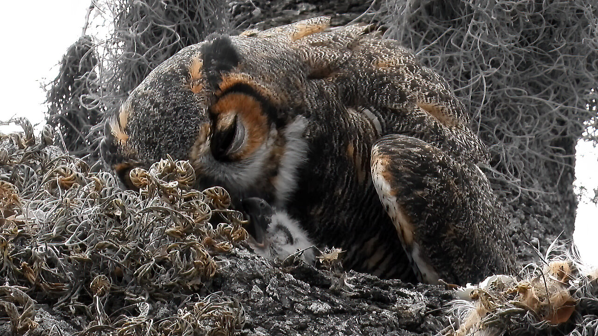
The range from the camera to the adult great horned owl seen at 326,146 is 769 mm.
